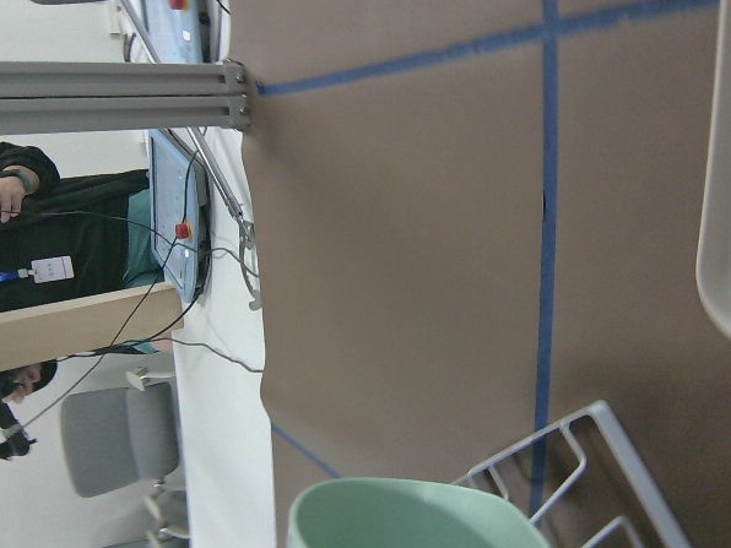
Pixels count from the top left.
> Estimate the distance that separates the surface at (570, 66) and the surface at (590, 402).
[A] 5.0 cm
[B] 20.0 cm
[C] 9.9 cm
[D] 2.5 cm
B
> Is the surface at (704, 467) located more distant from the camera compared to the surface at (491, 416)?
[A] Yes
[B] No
B
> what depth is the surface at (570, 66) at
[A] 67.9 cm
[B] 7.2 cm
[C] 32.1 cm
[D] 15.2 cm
C
